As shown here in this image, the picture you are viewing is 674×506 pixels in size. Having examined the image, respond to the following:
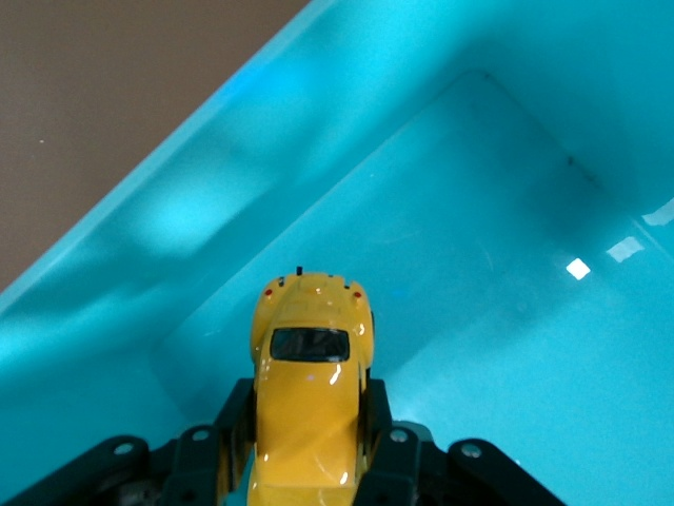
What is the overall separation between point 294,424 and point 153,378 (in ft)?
0.35

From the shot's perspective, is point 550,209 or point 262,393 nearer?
point 262,393

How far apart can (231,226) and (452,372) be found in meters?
0.12

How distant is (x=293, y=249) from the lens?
203 mm

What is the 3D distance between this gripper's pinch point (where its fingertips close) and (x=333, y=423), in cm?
3.2

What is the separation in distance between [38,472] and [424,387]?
14.9 cm

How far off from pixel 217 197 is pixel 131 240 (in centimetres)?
3.0

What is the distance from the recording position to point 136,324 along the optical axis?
0.17 m

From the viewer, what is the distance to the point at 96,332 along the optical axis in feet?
0.50

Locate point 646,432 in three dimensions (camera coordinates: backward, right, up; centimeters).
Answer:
(-17.5, 13.3, -7.7)

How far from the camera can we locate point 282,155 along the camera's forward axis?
0.462 ft

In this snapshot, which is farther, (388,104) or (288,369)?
(388,104)

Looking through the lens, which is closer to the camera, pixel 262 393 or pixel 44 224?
pixel 262 393

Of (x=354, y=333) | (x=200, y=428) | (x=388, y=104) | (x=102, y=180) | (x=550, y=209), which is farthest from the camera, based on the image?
(x=102, y=180)

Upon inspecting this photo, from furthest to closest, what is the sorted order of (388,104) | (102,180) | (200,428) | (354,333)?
1. (102,180)
2. (388,104)
3. (354,333)
4. (200,428)

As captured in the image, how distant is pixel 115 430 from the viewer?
0.541 feet

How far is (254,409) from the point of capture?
0.14 m

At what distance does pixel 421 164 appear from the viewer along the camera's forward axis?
194 millimetres

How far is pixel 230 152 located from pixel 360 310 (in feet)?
0.24

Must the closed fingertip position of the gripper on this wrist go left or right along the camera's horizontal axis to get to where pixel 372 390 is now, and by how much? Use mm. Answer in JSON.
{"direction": "right", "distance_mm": 22}

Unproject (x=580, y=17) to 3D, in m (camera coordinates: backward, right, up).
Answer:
(-0.127, 0.076, 0.075)

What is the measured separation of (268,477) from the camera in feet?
0.44

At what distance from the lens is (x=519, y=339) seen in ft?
0.61

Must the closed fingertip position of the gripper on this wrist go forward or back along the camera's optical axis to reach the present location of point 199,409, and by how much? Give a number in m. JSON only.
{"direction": "forward", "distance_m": 0.043}

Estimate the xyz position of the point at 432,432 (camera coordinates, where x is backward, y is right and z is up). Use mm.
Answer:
(-188, 43, -83)

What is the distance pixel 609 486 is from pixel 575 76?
17.0 cm

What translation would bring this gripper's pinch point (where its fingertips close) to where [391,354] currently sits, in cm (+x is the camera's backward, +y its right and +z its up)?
(-2.9, 3.5, 1.2)
